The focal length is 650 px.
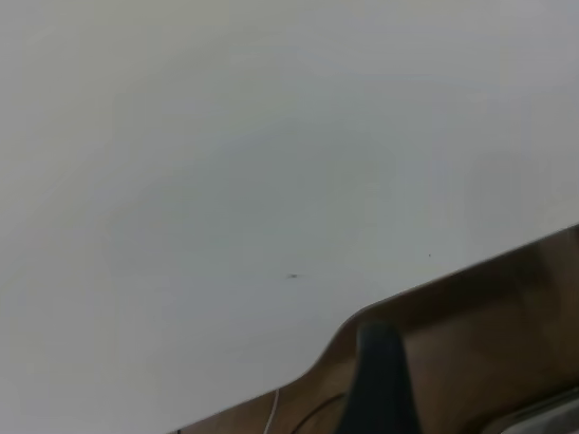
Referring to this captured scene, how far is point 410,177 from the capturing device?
1.322 ft

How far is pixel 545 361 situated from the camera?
920 millimetres

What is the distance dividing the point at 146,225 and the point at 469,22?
246 mm

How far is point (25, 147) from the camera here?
0.424 m

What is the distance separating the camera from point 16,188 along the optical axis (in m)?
0.416

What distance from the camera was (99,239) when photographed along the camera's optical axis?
0.404m

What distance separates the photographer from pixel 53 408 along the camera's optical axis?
14.72 inches

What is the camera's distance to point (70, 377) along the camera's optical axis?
0.379 meters

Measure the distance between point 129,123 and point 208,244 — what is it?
0.325ft

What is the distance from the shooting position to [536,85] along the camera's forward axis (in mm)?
410

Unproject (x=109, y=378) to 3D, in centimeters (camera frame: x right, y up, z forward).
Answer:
(-10.4, -9.3, 37.8)

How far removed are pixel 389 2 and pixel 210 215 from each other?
7.35 inches

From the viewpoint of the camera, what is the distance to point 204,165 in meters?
0.415

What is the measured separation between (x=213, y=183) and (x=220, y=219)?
0.024 metres

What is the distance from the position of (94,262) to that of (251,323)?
10.4 centimetres

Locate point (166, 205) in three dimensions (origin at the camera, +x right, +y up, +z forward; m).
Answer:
(-0.077, 0.007, 0.408)

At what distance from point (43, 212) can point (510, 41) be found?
31.6 centimetres

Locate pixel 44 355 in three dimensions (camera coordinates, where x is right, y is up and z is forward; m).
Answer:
(-0.142, -0.081, 0.383)
